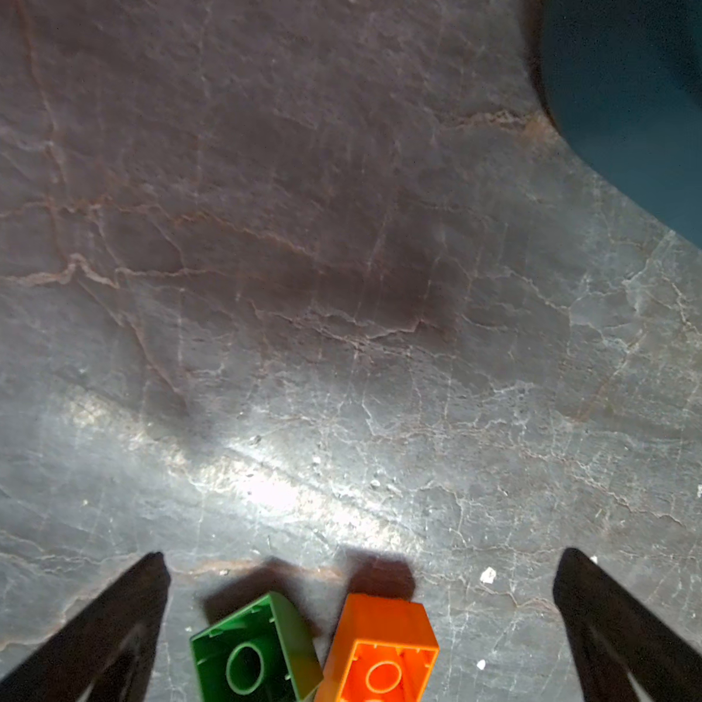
For the studded orange lego at pixel (383, 654) to get to the green lego at pixel (254, 654), it must be dragged across the image to the left.
The vertical direction in the image that takes the gripper away from the studded orange lego at pixel (383, 654) is up.
